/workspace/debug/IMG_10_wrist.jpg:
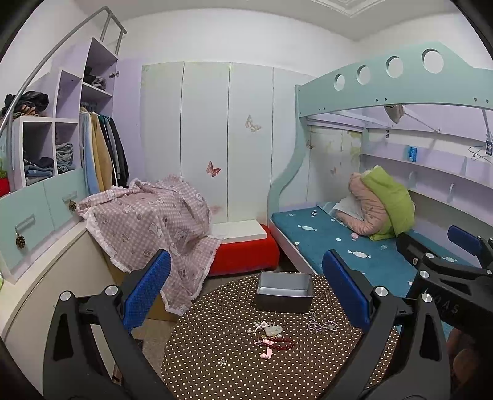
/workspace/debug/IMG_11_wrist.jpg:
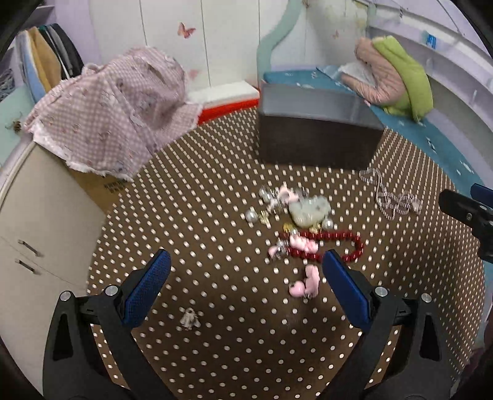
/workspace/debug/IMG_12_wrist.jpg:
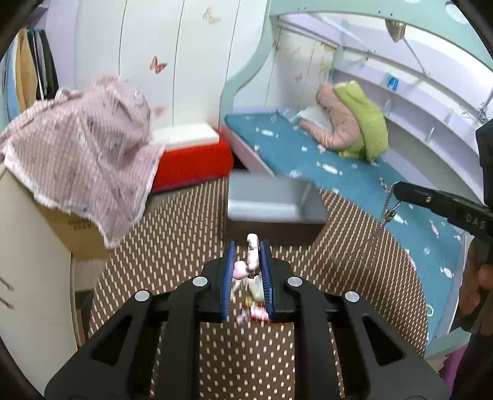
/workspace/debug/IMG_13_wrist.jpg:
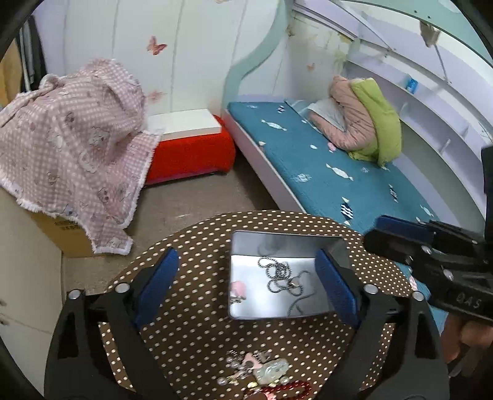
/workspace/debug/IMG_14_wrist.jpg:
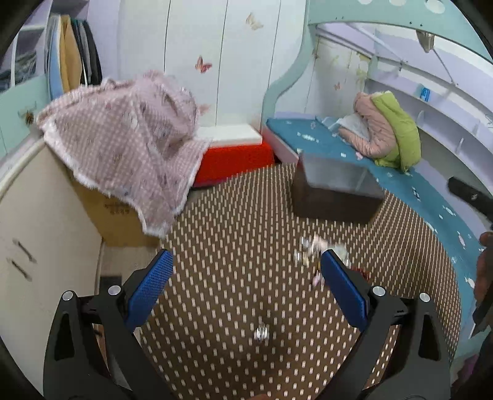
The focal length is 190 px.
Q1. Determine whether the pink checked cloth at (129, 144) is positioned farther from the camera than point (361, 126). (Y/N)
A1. N.

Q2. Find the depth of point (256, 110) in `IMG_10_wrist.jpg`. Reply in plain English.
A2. Point (256, 110) in `IMG_10_wrist.jpg` sits about 1.521 m away.

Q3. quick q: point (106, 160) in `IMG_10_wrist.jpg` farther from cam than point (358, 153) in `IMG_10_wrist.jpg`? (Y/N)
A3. N.

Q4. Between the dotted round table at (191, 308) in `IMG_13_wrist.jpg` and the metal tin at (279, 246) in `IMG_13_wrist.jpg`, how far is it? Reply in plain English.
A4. They're about 0.133 m apart.

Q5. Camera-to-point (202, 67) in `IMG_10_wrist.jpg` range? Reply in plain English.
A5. Point (202, 67) in `IMG_10_wrist.jpg` sits about 1.304 m away.

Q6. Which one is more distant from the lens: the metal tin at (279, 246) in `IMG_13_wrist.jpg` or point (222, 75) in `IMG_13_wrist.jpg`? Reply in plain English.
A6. Looks like point (222, 75) in `IMG_13_wrist.jpg`.

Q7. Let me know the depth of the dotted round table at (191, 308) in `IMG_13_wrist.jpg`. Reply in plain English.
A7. 0.193 m.

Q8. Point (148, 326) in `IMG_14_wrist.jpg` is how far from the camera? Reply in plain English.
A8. 0.147 m from the camera.

